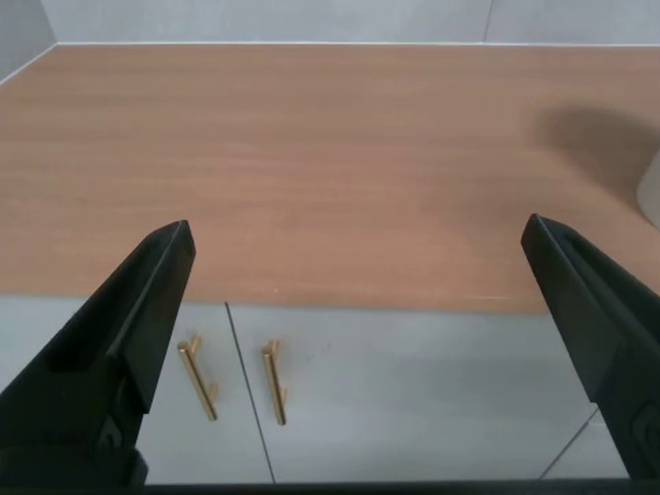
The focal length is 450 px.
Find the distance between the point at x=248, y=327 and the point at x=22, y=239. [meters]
0.230 meters
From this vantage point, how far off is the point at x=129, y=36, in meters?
0.837 meters
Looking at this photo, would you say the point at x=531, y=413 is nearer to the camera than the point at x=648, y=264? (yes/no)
No
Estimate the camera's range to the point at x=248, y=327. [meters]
0.435 meters
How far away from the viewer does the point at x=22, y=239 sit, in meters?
0.424 meters
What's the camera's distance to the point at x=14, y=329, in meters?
0.444 meters
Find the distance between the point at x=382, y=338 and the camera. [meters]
0.439 meters
